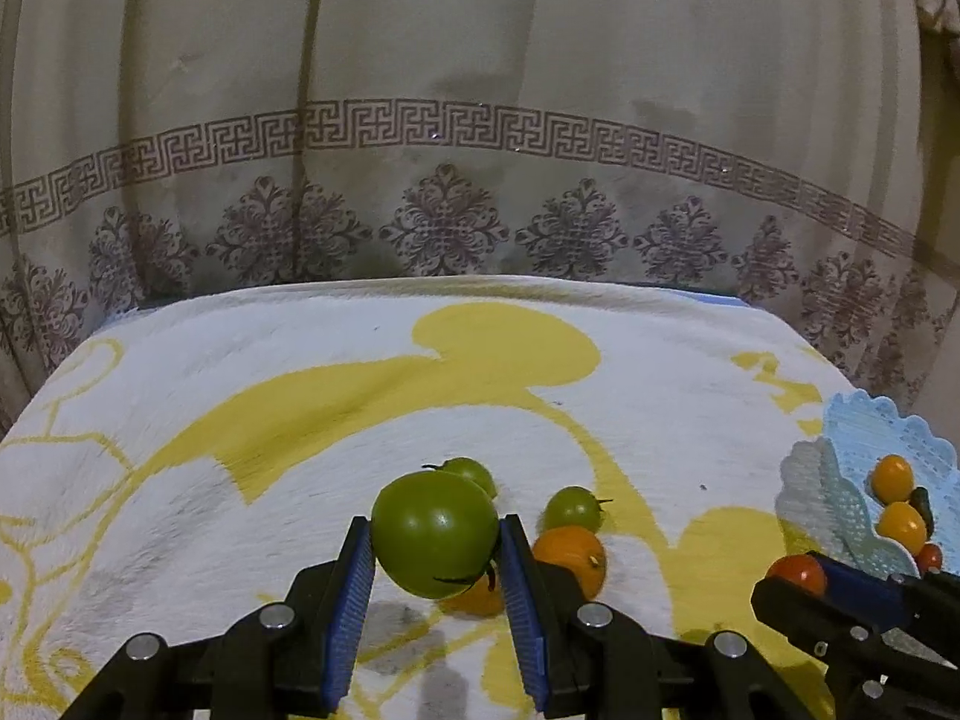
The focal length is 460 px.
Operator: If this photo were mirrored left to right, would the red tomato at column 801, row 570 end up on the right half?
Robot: no
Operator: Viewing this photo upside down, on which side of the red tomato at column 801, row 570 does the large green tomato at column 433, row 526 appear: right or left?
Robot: right
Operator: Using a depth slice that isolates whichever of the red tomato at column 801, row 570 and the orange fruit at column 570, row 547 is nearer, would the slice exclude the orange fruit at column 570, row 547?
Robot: yes
